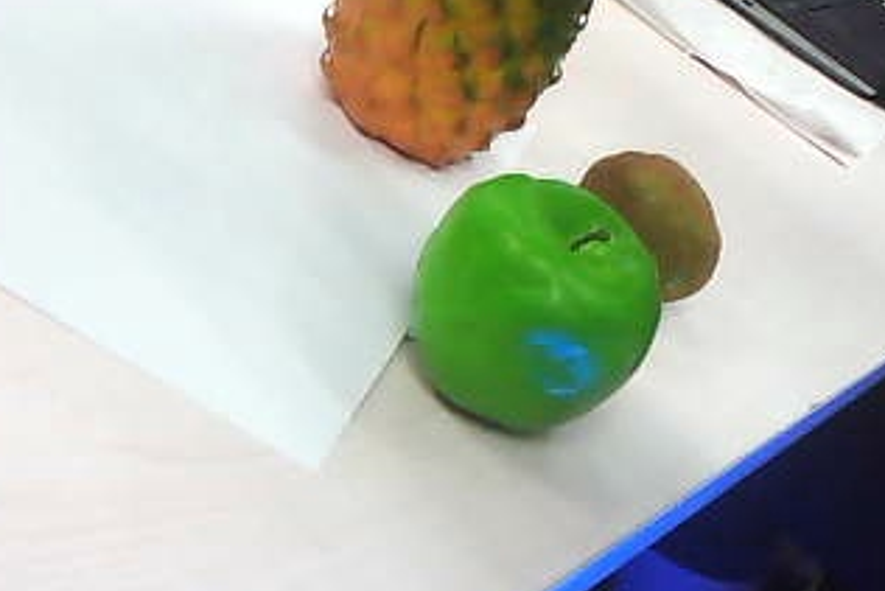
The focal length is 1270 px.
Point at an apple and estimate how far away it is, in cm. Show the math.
Pixel: (539, 284)
Edges: (463, 407), (601, 200)
Size in pixels = sqrt((601 - 463)**2 + (407 - 200)**2) = 249 px
True size ~ 8.0 cm
Distance = focal length * true size / size in pixels = 1270 * 8.0 / 249 = 40.8 cm
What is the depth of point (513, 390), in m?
0.390
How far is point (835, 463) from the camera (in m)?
1.038
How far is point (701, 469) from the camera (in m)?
0.458
